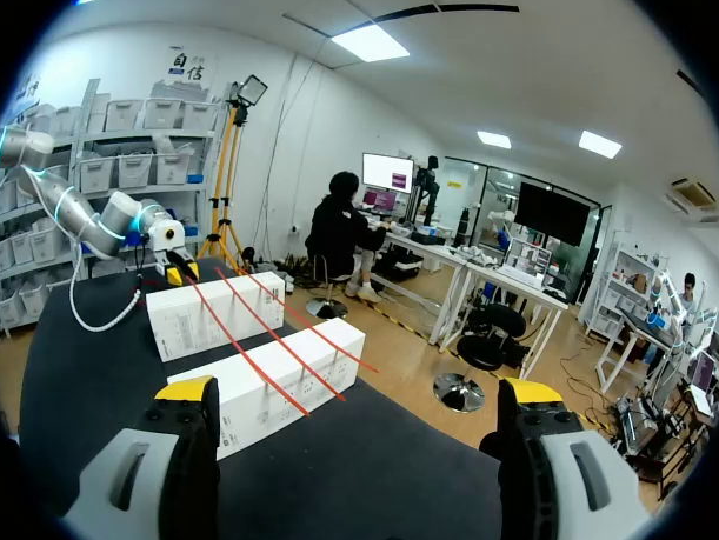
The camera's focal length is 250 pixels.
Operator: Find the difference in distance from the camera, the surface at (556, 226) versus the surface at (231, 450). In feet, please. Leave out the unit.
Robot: 4.1
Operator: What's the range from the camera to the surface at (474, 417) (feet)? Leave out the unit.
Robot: 4.0
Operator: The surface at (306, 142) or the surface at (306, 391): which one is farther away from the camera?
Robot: surface at (306, 142)
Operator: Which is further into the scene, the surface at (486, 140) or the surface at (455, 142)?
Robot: surface at (455, 142)
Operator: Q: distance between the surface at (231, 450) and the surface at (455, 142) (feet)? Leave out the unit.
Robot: 19.9
